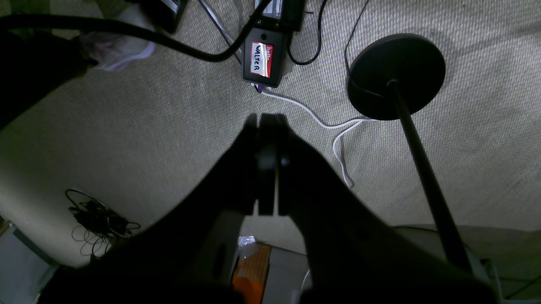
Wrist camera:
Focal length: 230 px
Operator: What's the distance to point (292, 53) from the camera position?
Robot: 0.497 meters.
